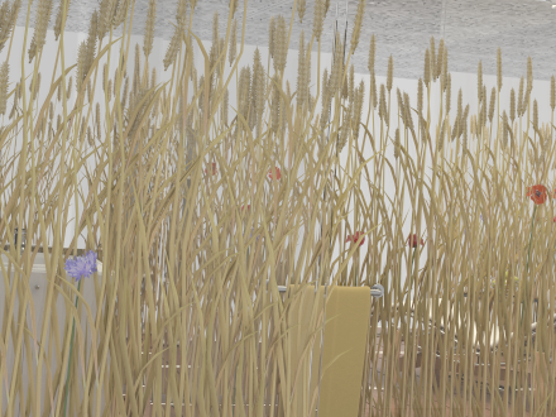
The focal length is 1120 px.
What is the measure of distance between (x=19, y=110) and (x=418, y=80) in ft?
6.23

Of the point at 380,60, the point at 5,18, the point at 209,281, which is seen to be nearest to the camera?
the point at 5,18

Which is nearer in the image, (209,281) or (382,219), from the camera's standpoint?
(209,281)

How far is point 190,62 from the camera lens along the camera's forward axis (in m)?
2.31

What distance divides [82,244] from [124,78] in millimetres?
344

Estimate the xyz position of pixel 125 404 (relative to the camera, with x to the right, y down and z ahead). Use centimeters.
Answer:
(-31, 40, 231)

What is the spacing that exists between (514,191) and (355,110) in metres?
1.61

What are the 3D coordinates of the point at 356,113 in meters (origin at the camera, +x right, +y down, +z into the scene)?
(0.18, -0.21, 2.48)

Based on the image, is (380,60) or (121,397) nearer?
(121,397)

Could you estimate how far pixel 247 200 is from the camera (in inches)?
92.8

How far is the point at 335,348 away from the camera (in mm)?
3684

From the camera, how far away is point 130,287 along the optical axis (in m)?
2.29

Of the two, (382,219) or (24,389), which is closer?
(24,389)

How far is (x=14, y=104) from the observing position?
7.24 ft

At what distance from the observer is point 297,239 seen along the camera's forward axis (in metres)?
2.39

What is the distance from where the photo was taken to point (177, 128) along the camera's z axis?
230cm

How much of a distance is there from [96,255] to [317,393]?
57 cm

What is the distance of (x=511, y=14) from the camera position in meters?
3.90

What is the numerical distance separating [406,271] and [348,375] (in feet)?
1.37

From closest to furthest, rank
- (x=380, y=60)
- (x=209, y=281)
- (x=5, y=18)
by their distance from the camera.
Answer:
(x=5, y=18), (x=209, y=281), (x=380, y=60)

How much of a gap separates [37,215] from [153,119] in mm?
302

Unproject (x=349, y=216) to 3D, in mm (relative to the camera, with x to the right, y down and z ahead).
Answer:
(240, 27, 3763)

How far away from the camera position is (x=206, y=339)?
235 cm
